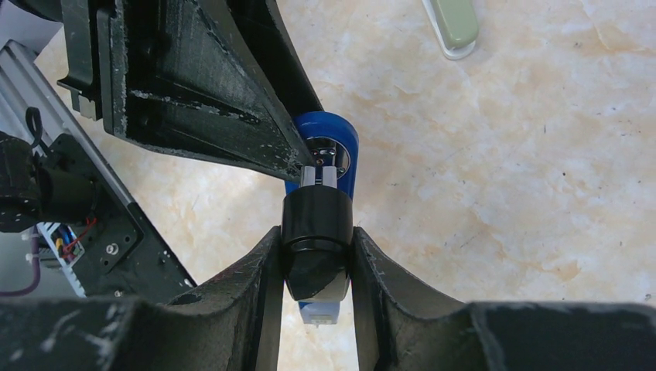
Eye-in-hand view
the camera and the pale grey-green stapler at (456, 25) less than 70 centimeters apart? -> yes
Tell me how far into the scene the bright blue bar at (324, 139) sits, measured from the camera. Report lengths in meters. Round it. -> About 0.15 meters.
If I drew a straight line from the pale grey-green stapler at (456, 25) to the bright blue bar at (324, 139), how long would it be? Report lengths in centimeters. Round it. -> It comes to 23 centimeters.
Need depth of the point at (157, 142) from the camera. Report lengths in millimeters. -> I'd estimate 142 millimeters.
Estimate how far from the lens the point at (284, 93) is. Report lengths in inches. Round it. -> The camera is 7 inches from the point at (284, 93).
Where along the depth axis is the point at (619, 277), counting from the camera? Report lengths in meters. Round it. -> Approximately 0.27 meters.
